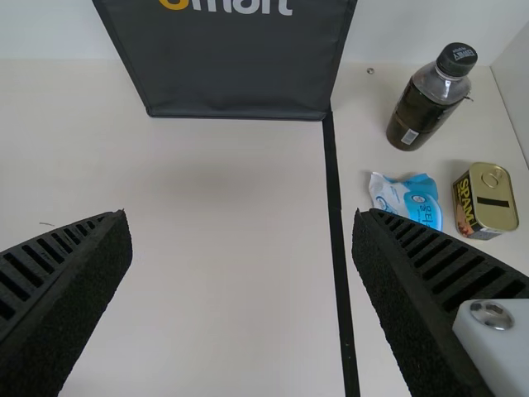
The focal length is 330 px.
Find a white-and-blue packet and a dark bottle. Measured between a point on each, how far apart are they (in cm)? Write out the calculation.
White-and-blue packet: at (407, 199), depth: about 41.1 cm
Dark bottle: at (425, 104), depth: about 41.9 cm
Offset in the image plane: about 12.6 cm
Depth offset = 41.9 - 41.1 = 0.8 cm
Total distance = sqrt(offset in the image plane^2 + depth offset^2) = sqrt(12.6^2 + 0.8^2) = 12.6 cm
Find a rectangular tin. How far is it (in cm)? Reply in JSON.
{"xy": [486, 201], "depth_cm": 42.8}
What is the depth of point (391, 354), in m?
0.393
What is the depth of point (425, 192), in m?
0.427
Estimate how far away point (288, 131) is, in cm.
52.6
